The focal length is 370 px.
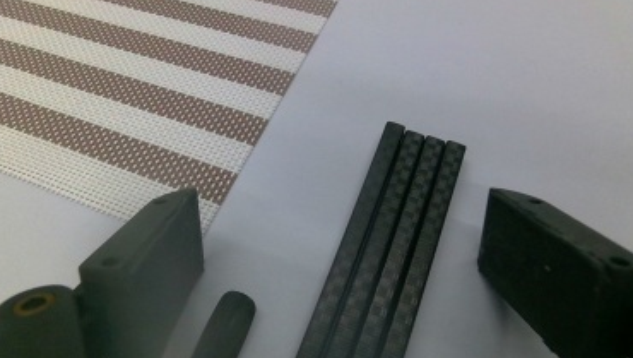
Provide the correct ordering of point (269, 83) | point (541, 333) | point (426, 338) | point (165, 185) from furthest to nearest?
point (269, 83) > point (165, 185) > point (426, 338) > point (541, 333)

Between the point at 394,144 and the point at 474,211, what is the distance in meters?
0.031

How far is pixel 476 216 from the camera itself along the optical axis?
109 mm

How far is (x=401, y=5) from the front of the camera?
0.513 feet

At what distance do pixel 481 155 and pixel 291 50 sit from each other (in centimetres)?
7.8

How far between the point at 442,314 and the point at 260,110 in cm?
8.4

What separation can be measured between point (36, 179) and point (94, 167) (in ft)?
0.059

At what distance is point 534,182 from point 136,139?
0.127m

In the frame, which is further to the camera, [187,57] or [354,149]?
[187,57]

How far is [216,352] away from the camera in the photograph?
0.087 m

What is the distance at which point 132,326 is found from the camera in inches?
2.30

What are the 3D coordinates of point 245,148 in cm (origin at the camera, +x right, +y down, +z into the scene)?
(-2.3, -1.0, 12.0)

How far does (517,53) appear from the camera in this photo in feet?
0.468

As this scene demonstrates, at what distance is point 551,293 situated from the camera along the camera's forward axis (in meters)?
0.067

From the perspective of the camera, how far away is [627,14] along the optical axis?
0.155m

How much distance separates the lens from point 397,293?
9.4 cm

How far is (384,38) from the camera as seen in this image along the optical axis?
146 mm

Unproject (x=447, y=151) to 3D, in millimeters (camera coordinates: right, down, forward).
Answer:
(39, -8, 113)

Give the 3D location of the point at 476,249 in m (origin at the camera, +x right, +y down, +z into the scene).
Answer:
(0.045, 0.020, 0.104)

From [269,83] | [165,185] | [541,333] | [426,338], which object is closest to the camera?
[541,333]

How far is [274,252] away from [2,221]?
0.082 metres

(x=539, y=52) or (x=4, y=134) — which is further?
(x=539, y=52)

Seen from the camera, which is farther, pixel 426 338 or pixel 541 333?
pixel 426 338
